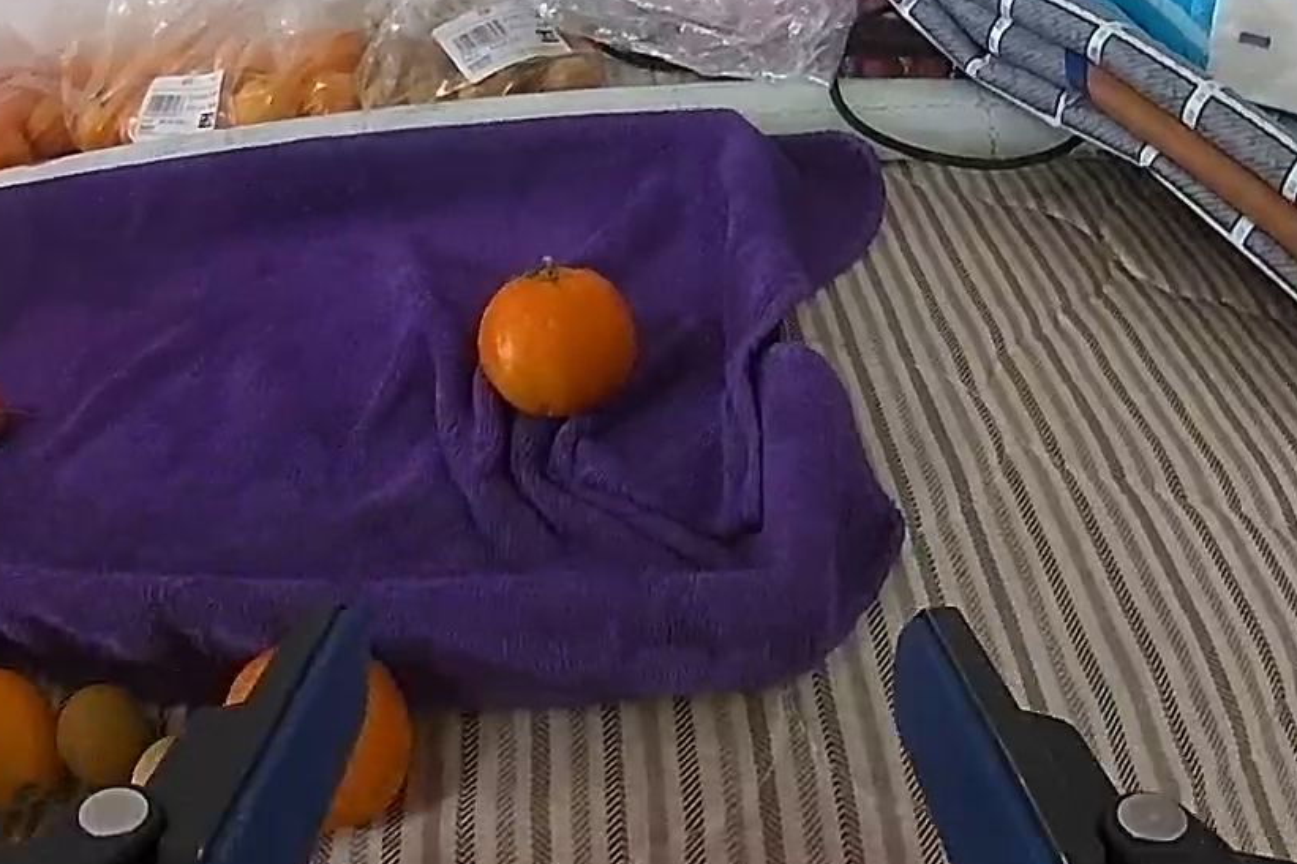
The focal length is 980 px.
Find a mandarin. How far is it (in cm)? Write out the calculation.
Pixel: (556, 340)
Endpoints: (483, 375), (631, 309)
Apparent span = √((631 - 483)² + (375 - 309)²) = 162 px
Physical span ≈ 4.3 cm
Distance from the camera = focal length · physical span / apparent span = 980 · 4.3 / 162 = 26.0 cm
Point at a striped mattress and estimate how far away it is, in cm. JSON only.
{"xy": [1165, 561], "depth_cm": 22.0}
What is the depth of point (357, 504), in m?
0.252
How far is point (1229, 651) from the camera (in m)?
0.196
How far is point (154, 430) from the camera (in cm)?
28.0
